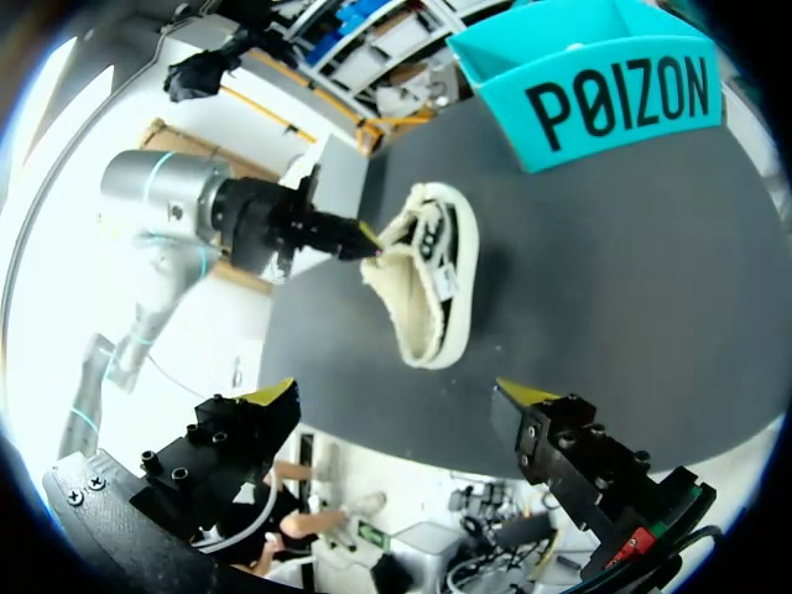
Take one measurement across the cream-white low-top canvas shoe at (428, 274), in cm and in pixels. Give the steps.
Real size ≈ 14.2 cm
Endpoints: (359, 267), (474, 280)
Size in the image = sqrt((474 - 359)^2 + (280 - 267)^2) = 116 px
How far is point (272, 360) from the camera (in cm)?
65.9
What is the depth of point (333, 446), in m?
1.444
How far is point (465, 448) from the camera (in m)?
0.252
